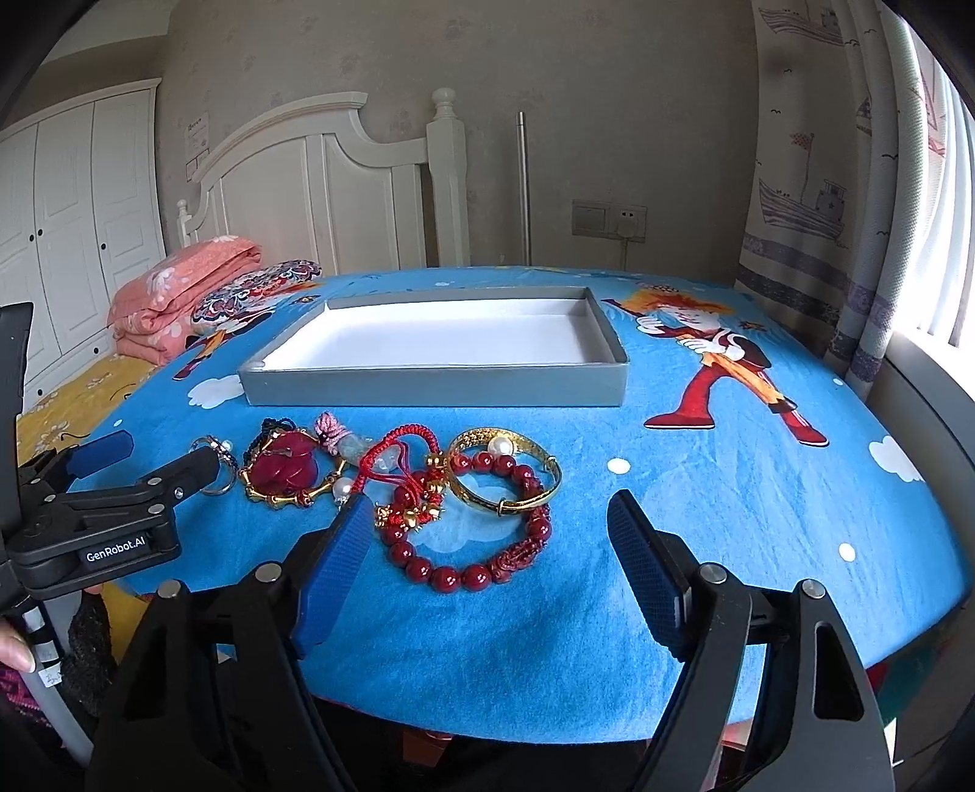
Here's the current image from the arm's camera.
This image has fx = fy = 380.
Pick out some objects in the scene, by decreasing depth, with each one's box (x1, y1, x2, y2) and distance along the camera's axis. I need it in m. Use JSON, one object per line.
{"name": "white wooden headboard", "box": [177, 88, 470, 274], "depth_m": 0.918}
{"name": "wall power outlet", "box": [572, 199, 647, 242], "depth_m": 0.785}
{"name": "gray shallow box", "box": [238, 287, 629, 406], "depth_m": 0.319}
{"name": "gold bangle", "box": [442, 427, 562, 517], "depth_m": 0.201}
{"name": "gold bangle", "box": [239, 428, 347, 509], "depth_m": 0.176}
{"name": "red braided cord bracelet", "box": [351, 424, 448, 529], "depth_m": 0.175}
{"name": "red bead bracelet", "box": [352, 424, 551, 593], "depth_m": 0.173}

